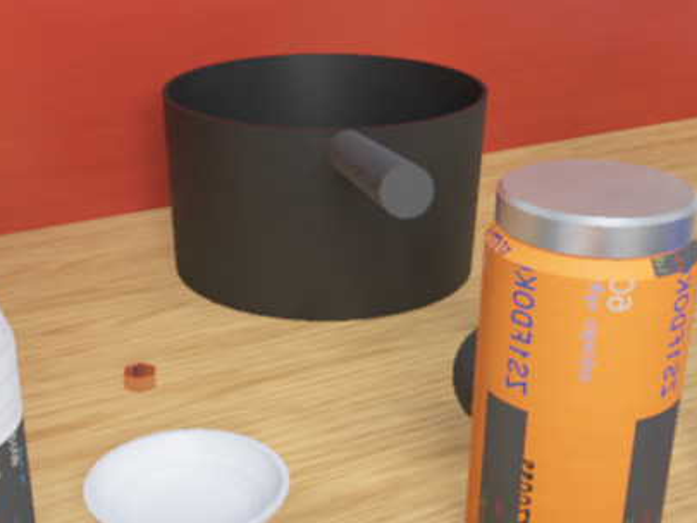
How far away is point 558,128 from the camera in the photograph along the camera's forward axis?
1.013m

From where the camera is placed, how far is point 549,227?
384mm

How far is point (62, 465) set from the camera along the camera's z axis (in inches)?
20.20

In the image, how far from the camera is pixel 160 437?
500mm

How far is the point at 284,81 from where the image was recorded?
0.801 m

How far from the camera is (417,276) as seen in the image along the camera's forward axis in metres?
0.670
